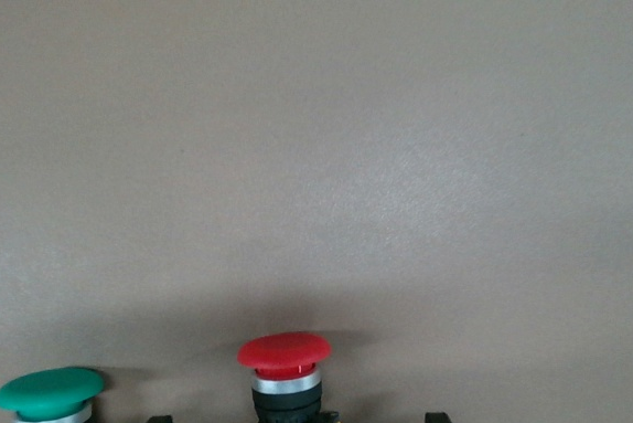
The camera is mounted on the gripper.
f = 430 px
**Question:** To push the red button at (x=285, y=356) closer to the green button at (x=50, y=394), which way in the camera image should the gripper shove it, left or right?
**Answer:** left

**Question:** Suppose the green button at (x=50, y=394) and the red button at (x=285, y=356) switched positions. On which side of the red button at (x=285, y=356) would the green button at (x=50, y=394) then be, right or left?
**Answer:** right

